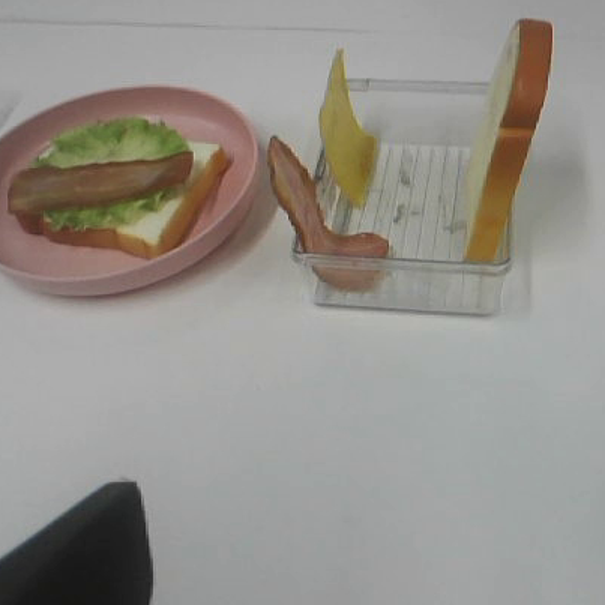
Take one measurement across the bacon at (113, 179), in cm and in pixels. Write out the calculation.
True size ≈ 12.4 cm
Opposite edges: (7, 193), (189, 170)
Size in pixels = sqrt((189 - 7)^2 + (193 - 170)^2) = 183 px
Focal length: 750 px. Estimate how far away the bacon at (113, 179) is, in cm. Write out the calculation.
Distance from the camera = focal length * true size / size in pixels = 750 * 12.4 / 183 = 50.8 cm
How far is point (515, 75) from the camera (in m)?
0.411
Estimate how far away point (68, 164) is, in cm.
54.3
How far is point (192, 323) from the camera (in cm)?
47.9
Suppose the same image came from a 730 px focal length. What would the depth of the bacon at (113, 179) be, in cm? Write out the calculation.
Distance from the camera = focal length * true size / size in pixels = 730 * 12.4 / 183 = 49.5 cm
